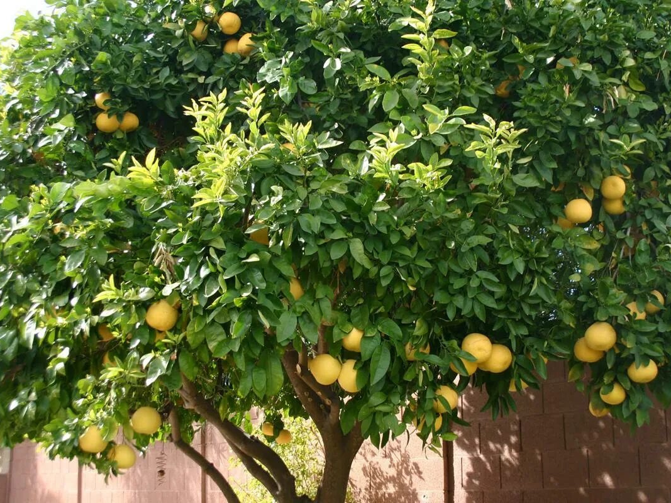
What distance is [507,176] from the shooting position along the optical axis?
3530 mm

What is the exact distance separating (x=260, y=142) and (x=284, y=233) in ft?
1.30

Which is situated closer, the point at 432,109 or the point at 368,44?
the point at 432,109

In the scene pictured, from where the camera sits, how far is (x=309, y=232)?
310cm

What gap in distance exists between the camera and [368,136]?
3.85 metres

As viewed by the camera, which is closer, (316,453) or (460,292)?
(460,292)

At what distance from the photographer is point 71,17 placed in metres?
4.42

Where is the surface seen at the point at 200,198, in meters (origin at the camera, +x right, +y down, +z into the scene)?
(-0.51, -0.20, 3.22)

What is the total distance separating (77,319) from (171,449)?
681 cm

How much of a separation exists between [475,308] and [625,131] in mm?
1176

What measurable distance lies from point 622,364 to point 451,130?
1315mm

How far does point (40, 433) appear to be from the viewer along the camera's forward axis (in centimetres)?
383

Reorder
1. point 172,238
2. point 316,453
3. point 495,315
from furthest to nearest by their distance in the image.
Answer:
point 316,453 > point 495,315 > point 172,238

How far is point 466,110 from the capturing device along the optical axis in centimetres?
348

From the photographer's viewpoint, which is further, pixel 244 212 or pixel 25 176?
pixel 25 176

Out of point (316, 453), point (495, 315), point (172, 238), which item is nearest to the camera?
point (172, 238)

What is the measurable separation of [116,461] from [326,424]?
5.07 feet

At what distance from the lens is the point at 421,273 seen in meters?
3.40

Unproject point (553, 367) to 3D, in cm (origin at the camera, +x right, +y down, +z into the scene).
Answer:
(151, 81, 585)

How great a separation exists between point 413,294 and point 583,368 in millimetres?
950

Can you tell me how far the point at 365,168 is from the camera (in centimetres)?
335

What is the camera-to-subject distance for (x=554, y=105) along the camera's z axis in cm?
379

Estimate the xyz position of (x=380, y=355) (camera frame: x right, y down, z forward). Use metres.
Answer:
(0.18, 0.41, 3.29)
